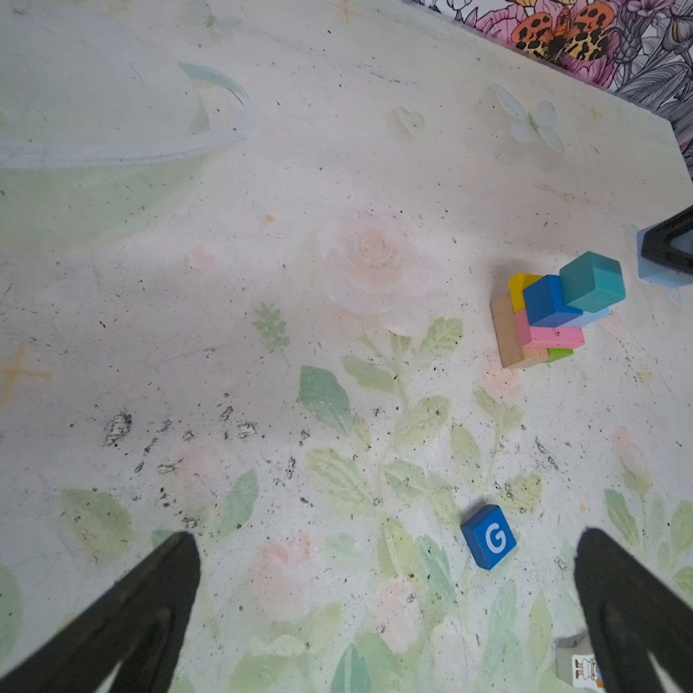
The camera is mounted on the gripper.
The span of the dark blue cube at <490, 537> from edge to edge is 34 mm.
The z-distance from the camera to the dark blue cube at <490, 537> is 280 mm.
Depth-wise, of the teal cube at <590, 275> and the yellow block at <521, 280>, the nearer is the teal cube.
